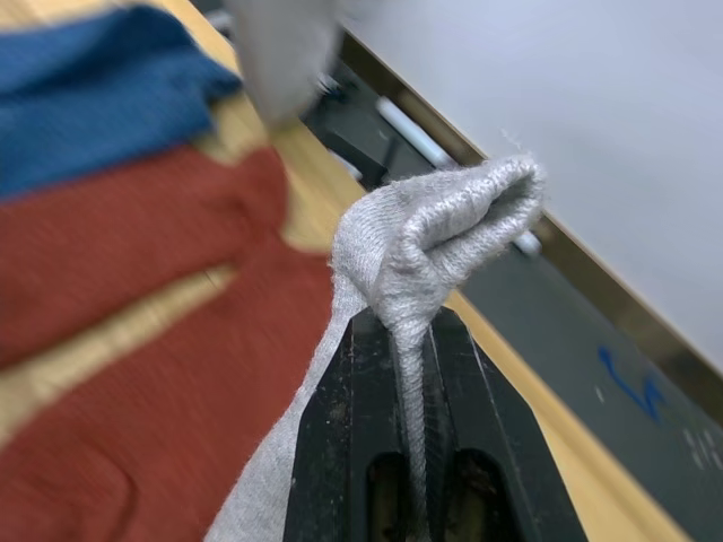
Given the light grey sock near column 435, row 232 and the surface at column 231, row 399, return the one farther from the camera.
Probably the surface at column 231, row 399.
